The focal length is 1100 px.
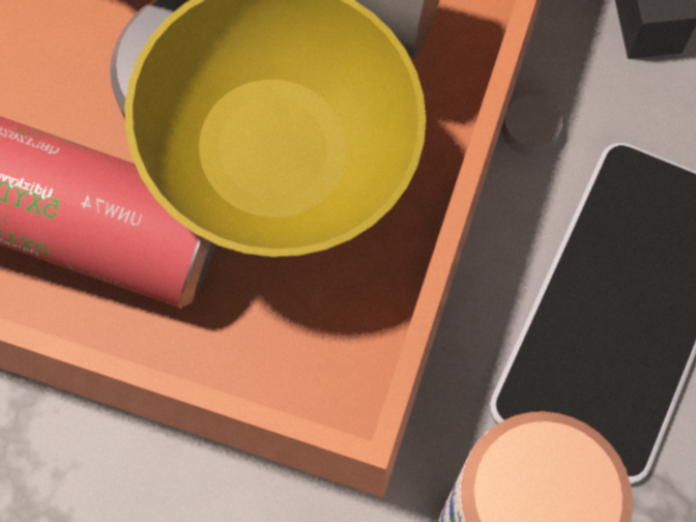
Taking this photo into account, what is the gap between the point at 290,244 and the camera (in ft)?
1.46

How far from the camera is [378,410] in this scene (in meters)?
0.48

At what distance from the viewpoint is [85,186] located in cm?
45.4

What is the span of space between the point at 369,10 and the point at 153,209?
122mm

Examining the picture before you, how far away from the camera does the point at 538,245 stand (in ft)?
1.67

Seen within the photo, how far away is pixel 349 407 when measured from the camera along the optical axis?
483 mm

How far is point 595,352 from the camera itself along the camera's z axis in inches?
19.05

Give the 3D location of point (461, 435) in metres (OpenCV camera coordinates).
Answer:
(0.049, 0.076, 0.481)

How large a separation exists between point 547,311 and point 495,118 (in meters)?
0.10

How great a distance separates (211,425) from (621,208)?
212 mm

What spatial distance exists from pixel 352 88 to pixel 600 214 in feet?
0.42

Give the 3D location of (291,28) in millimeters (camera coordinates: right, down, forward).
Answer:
(-24, -101, 475)

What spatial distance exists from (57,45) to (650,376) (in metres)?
0.33

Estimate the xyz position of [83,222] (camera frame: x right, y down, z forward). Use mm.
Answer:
(-110, -16, 452)

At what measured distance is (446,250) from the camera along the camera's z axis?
1.412 feet

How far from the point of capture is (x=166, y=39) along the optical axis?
1.475 ft

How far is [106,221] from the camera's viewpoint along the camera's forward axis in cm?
45.2
